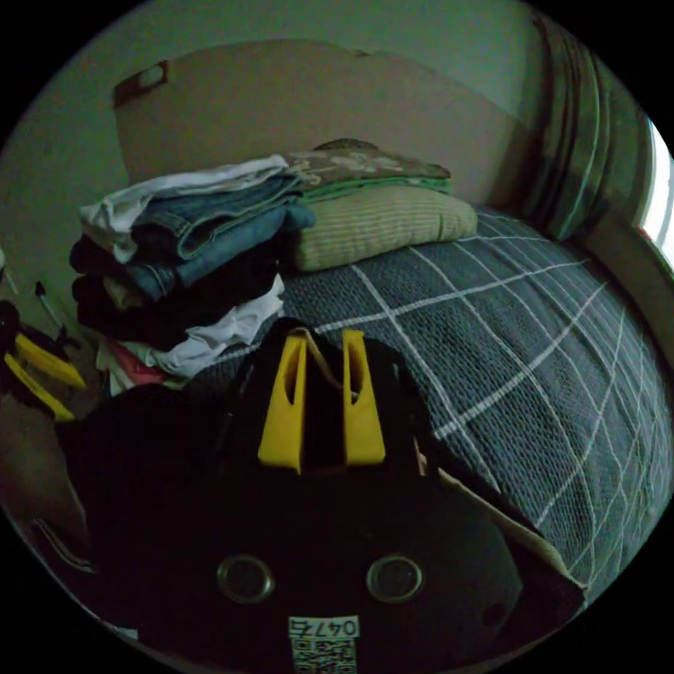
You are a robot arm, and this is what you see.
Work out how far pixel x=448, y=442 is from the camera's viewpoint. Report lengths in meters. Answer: Depth: 0.221 meters.
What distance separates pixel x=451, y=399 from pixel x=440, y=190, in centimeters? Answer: About 57.8 centimeters apart.
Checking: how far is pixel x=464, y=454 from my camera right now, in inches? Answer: Approximately 8.3 inches.
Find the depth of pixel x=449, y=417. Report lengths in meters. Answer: Roughly 0.242 meters from the viewpoint.
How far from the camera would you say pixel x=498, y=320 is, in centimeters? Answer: That's 35.6 centimeters.
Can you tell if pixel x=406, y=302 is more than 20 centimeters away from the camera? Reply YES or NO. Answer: YES.
